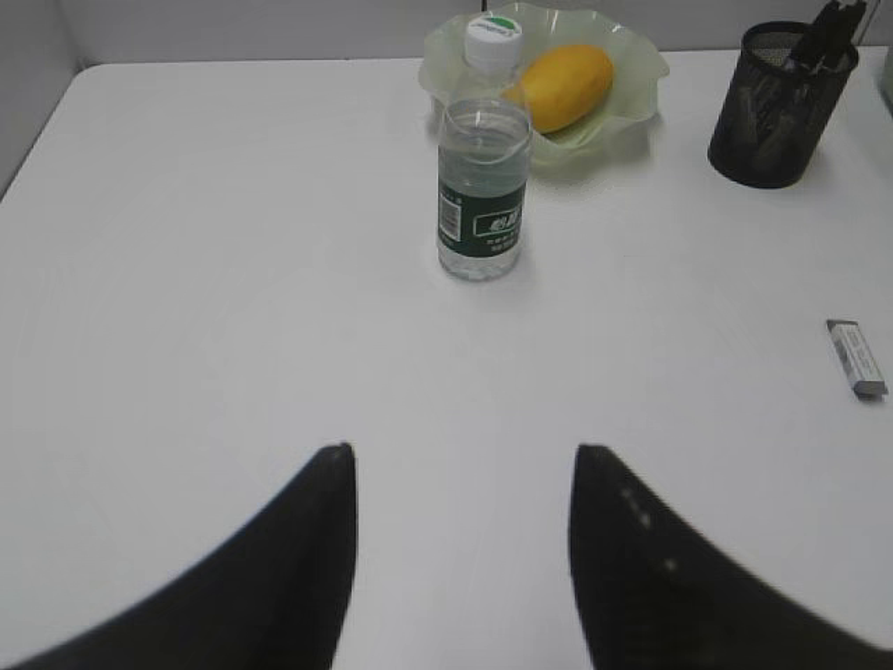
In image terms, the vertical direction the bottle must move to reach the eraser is down.
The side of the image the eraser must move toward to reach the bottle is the left.
